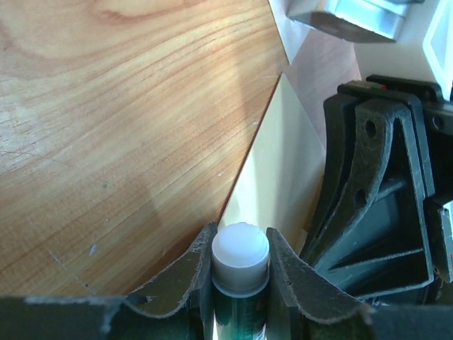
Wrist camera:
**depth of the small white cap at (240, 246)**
The depth is 11 cm.

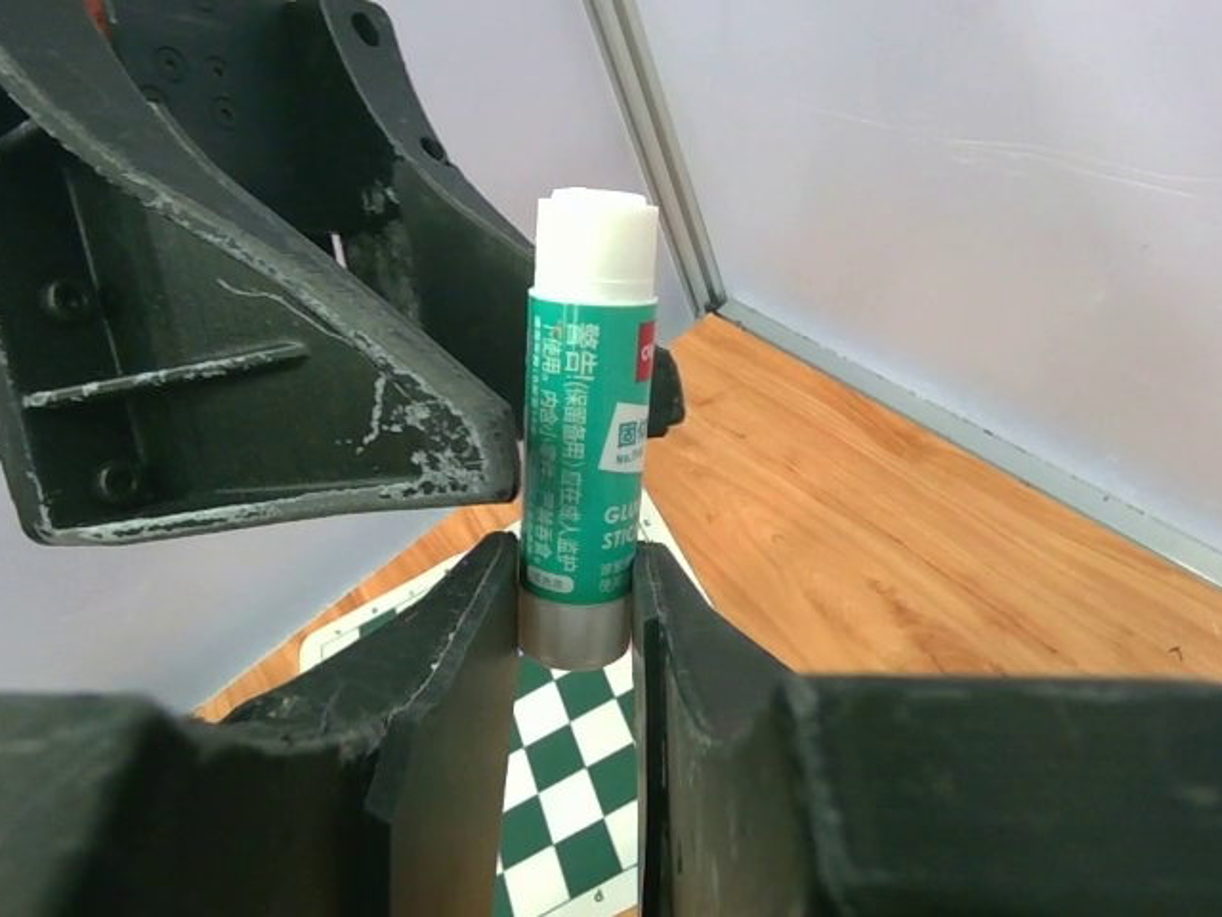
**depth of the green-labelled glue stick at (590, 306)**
The depth is 11 cm.

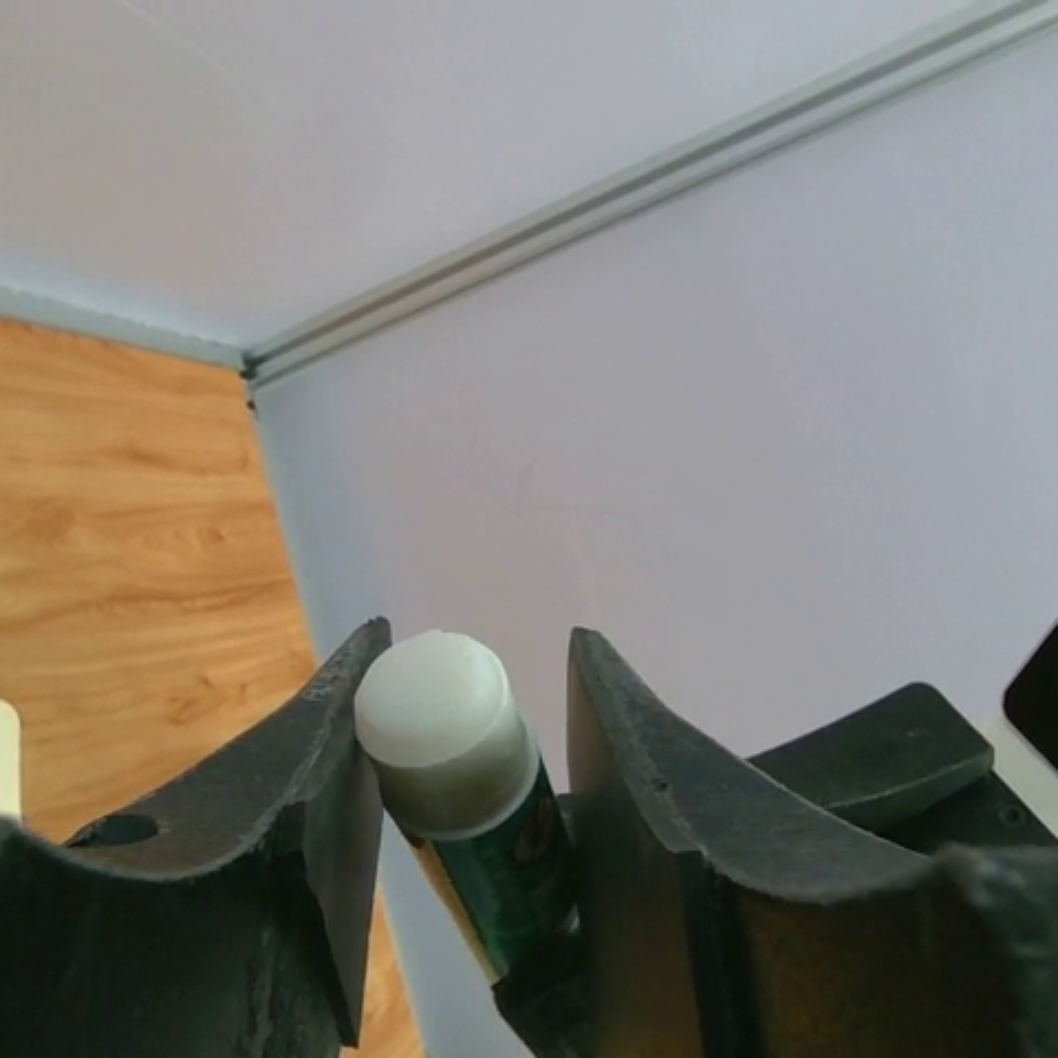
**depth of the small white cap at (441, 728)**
The depth is 11 cm.

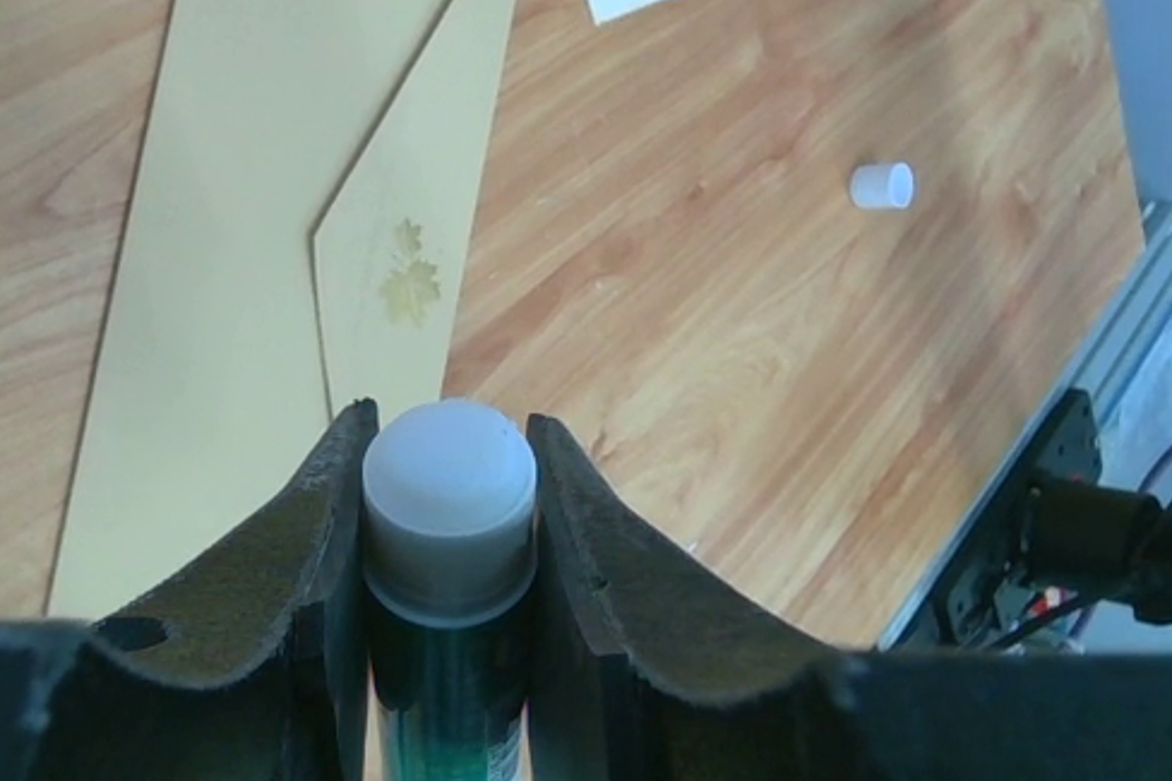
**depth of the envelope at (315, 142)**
The depth is 30 cm.

